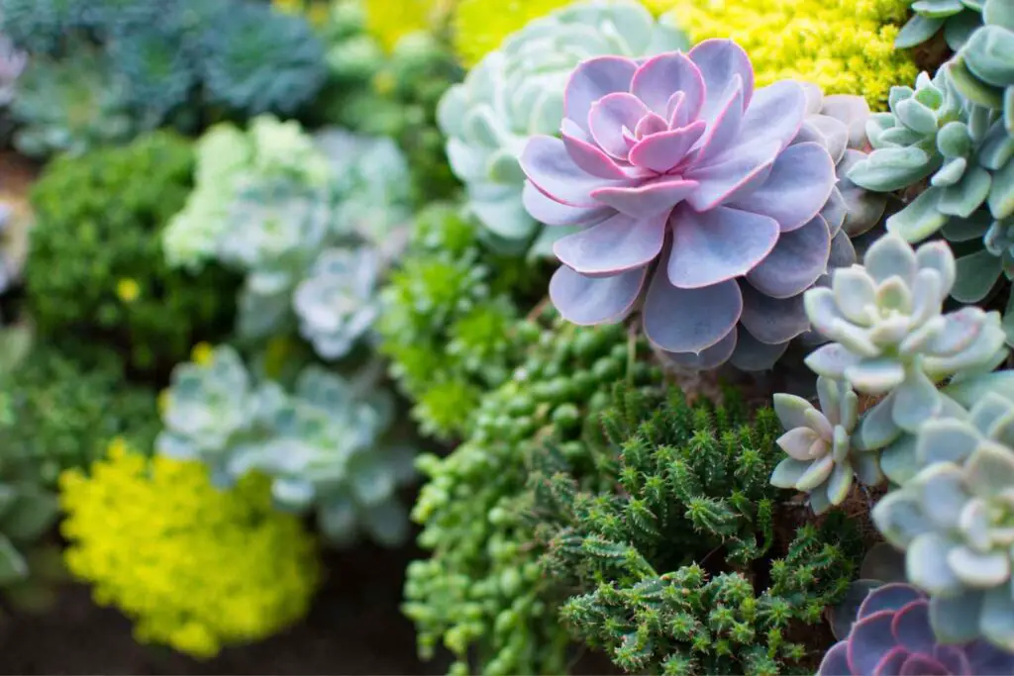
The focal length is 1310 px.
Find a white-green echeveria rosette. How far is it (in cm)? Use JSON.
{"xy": [897, 334], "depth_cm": 45.1}
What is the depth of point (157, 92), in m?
0.819
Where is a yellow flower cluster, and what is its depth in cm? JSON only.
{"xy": [186, 551], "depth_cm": 73.6}
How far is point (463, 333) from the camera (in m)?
0.632
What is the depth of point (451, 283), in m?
0.639
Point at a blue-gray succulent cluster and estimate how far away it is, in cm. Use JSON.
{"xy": [294, 440], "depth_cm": 72.2}
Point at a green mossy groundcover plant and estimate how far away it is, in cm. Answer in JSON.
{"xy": [121, 255], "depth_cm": 74.9}
